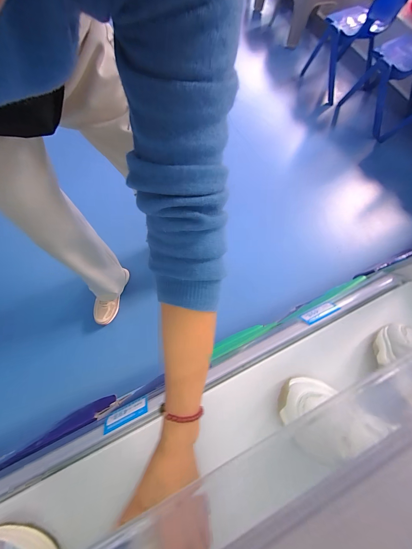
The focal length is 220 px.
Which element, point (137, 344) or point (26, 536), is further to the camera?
point (137, 344)

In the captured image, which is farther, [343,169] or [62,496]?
[343,169]

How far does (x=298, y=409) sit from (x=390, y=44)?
2070mm

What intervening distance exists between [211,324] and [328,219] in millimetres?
1333

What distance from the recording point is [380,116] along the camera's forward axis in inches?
52.67

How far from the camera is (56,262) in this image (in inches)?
36.47

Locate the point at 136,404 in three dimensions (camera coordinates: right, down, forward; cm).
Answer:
(-11.9, 22.3, 38.2)

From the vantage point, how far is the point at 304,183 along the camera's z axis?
4.794 feet

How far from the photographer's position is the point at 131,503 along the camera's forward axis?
265 millimetres

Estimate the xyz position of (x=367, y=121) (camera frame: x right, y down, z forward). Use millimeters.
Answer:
(1016, -961, 1398)

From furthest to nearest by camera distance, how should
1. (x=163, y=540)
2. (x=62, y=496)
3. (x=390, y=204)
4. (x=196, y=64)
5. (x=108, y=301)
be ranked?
(x=390, y=204) → (x=108, y=301) → (x=62, y=496) → (x=163, y=540) → (x=196, y=64)

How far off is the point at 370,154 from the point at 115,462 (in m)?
1.857

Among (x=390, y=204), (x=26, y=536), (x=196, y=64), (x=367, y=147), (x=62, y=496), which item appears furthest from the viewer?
(x=367, y=147)

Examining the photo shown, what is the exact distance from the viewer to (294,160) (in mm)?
1514

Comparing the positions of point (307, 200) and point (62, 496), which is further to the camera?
point (307, 200)

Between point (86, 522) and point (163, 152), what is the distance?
0.506 meters

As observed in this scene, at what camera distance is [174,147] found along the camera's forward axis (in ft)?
0.529

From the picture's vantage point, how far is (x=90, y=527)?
1.070 ft

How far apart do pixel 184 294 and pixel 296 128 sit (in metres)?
1.769

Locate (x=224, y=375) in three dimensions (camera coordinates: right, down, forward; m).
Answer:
(0.033, 0.179, 0.393)

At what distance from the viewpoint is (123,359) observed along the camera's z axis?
0.961m

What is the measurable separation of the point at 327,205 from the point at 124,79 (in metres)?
1.451

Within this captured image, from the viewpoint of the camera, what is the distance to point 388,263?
0.833m
